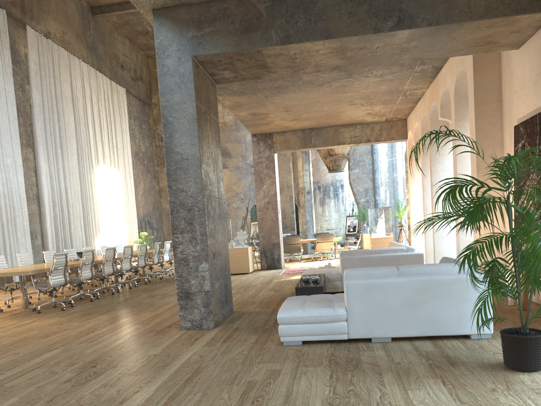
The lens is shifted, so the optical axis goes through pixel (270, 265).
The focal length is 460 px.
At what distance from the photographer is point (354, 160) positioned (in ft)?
62.5

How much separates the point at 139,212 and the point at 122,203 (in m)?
2.40

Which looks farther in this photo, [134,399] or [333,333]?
[333,333]

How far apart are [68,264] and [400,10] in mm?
7166

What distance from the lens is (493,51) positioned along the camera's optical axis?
602cm

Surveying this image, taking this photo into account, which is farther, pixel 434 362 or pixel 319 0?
pixel 319 0

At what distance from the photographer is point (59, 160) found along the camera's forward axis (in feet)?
56.5

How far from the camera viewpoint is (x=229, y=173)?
26838 millimetres

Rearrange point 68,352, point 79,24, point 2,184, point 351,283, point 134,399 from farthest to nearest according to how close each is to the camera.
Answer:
point 79,24, point 2,184, point 68,352, point 351,283, point 134,399

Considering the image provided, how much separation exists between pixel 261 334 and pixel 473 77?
485 cm

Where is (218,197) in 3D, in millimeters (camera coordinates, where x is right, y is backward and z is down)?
(-705, -6358, -936)

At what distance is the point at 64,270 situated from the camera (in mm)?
8453

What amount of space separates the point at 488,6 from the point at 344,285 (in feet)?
11.2

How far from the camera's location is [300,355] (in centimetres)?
427

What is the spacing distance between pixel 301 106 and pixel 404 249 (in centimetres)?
452

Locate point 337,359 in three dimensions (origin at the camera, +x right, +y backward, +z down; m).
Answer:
(0.59, -4.07, 0.82)

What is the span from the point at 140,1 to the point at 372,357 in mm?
4651

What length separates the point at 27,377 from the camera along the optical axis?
164 inches

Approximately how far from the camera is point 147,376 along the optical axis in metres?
3.95

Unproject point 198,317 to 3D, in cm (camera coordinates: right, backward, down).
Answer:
(-89, -575, 64)

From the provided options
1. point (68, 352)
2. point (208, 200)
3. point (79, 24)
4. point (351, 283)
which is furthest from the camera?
point (79, 24)

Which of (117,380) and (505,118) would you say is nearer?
(117,380)

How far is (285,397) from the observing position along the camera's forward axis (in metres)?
3.25
